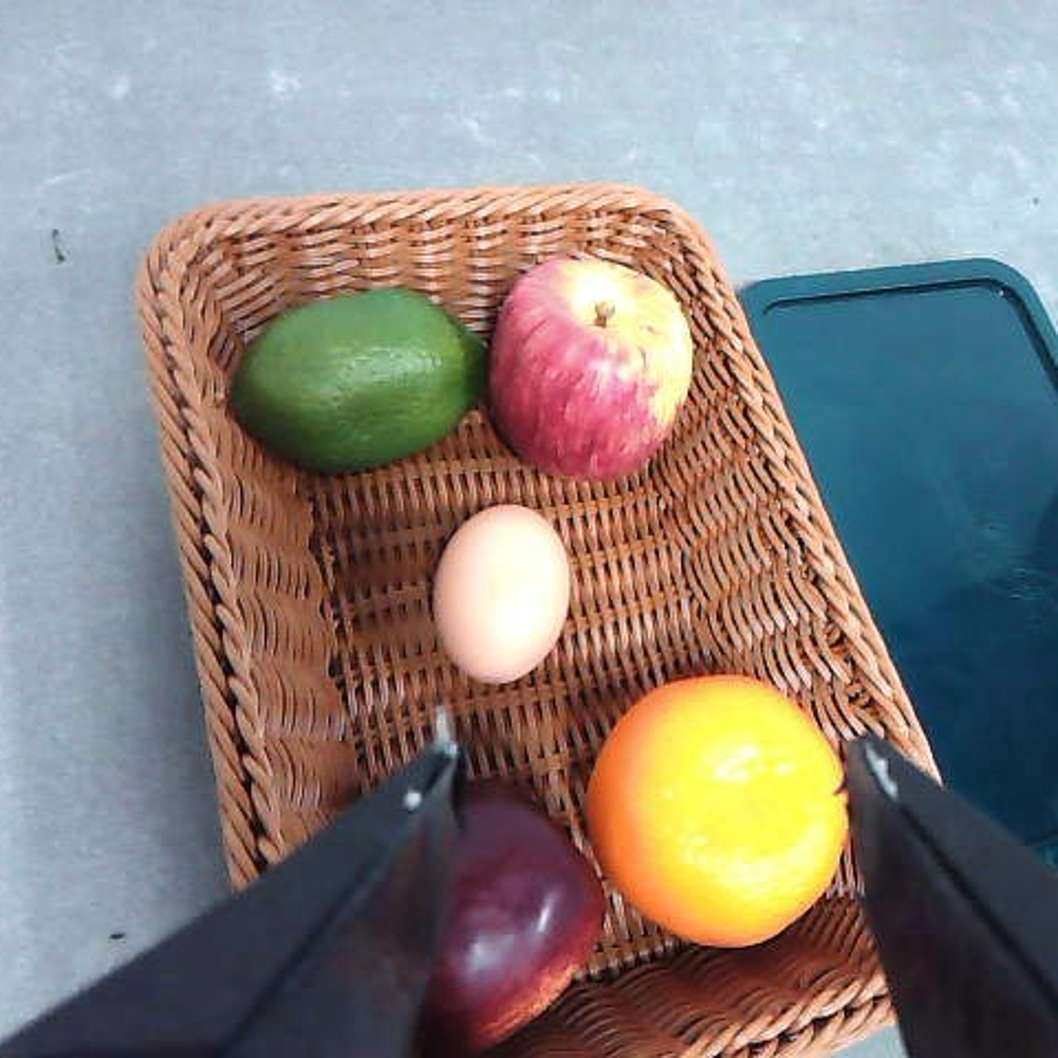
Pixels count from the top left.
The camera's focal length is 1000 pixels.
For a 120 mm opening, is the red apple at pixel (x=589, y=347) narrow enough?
Yes
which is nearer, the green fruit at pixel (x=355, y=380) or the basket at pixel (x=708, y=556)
The green fruit
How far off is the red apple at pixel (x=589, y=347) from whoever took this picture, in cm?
32.5 cm
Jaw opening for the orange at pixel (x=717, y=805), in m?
0.075 m
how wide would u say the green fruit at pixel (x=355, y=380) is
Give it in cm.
5.6 cm
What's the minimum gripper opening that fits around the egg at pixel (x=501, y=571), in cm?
4.3 cm
